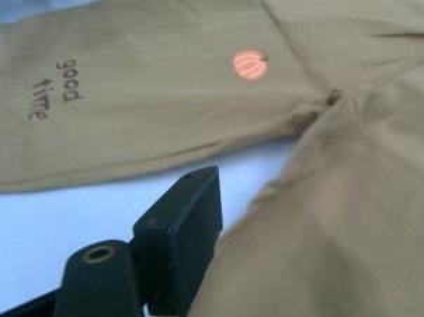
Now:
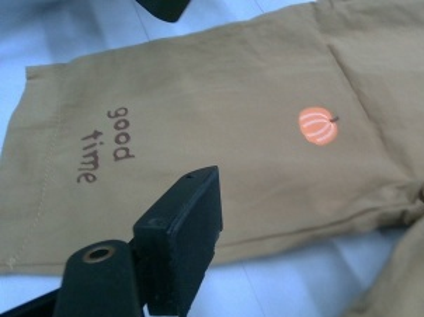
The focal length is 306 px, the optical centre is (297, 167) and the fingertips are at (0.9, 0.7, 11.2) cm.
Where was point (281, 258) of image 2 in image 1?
[213, 161]
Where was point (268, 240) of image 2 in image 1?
[202, 149]
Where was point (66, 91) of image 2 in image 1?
[14, 46]
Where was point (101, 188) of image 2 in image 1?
[52, 123]
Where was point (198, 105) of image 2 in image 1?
[141, 54]
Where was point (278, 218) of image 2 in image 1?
[212, 133]
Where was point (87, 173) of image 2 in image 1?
[38, 111]
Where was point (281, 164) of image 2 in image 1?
[216, 95]
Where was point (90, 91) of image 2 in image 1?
[38, 46]
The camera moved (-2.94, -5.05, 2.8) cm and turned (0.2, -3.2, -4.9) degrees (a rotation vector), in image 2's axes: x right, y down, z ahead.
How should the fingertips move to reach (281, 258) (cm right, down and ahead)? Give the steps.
In image 1: (213, 161)
Lens distortion: small
Without the rotation = (213, 161) rotated by (-0.2, 3.2, 4.9) degrees = (232, 156)
Parallax in y = 156 - 258 = -102 px
Pixels from centre = 156 - 167 = -11 px
Depth = (focal length * move down - pixels from centre * move ahead) / parallax = (306 * (-5.05) - (-11) * 2.8) / (-102) = (-1545.3 - (-30.8)) / (-102) = -1514.5 / (-102) = 14.8 cm
Right of the camera = (x - centre x) * depth / focal length = (281 - 297) * 14.8 / 306 = -0.8 cm
Down from the camera = (y - centre y) * depth / focal length = (258 - 167) * 14.8 / 306 = 4.4 cm
Offset = (right, down, depth) - fingertips = (-0.8, 4.4, 14.8) - (0.9, 0.7, 11.2) = (-1.7, 3.7, 3.6) cm
Would the fingertips close on that exact spot? no
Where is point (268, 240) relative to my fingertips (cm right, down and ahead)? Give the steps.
In image 1: (202, 149)
Lens distortion: small
Without the rotation = (202, 149) rotated by (-0.2, 3.2, 4.9) degrees = (222, 143)
Parallax in y = 143 - 240 = -97 px
Pixels from centre = 143 - 167 = -24 px
Depth = (focal length * move down - pixels from centre * move ahead) / parallax = (306 * (-5.05) - (-24) * 2.8) / (-97) = (-1545.3 - (-67.2)) / (-97) = -1478.1 / (-97) = 15.2 cm
Right of the camera = (x - centre x) * depth / focal length = (268 - 297) * 15.2 / 306 = -1.4 cm
Down from the camera = (y - centre y) * depth / focal length = (240 - 167) * 15.2 / 306 = 3.6 cm
Offset = (right, down, depth) - fingertips = (-1.4, 3.6, 15.2) - (0.9, 0.7, 11.2) = (-2.3, 2.9, 4.0) cm
Would the fingertips close on that exact spot? no
